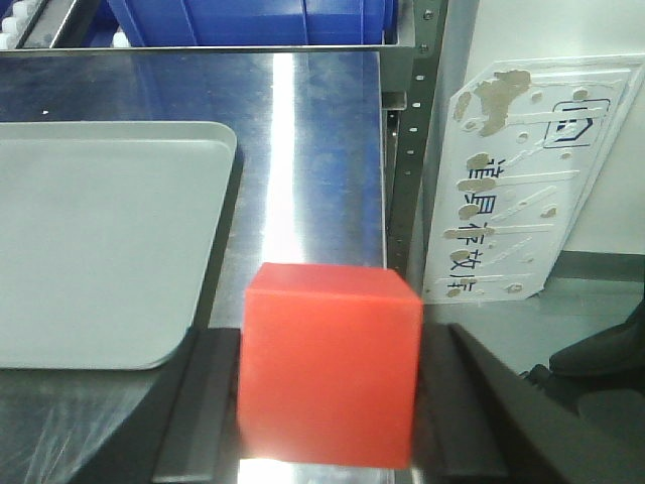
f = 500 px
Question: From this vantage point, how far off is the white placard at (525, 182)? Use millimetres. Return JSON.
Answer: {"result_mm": 954}

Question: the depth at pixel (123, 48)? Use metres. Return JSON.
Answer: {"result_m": 0.571}

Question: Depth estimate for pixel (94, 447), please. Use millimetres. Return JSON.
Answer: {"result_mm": 288}

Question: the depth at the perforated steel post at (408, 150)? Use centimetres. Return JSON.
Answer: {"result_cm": 85.5}

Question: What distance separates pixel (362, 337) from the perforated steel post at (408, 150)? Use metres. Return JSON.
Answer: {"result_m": 0.792}

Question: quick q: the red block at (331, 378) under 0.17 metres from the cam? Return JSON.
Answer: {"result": true}

